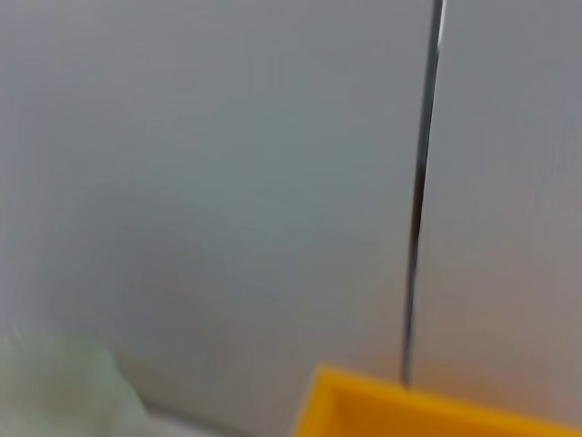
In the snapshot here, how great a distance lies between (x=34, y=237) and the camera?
417 millimetres

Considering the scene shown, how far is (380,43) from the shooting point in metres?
0.24

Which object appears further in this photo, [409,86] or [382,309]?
[382,309]

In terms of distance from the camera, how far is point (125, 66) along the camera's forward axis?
0.31 meters

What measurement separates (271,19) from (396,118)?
75 millimetres

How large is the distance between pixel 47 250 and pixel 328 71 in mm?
273

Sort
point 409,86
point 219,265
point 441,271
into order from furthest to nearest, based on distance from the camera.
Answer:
point 219,265
point 441,271
point 409,86

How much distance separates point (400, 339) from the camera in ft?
1.07

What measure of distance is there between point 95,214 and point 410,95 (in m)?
0.23

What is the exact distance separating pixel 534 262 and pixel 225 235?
0.17 meters

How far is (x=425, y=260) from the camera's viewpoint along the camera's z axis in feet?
0.96

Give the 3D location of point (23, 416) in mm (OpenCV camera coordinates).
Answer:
(-208, 149, 421)

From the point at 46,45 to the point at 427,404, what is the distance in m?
0.29

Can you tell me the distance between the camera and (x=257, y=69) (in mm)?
275

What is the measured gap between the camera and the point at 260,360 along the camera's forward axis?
0.38 meters

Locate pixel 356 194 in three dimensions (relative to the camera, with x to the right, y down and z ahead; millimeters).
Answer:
(31, -13, 288)

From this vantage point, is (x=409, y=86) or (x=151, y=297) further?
(x=151, y=297)

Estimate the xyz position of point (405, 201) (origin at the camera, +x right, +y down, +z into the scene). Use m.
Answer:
(0.055, -0.009, 0.280)

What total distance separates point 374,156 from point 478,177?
50 mm

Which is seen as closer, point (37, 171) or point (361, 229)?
point (361, 229)

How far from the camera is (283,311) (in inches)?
13.87

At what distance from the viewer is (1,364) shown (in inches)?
17.14

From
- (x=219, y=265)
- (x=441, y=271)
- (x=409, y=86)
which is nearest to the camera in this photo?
(x=409, y=86)
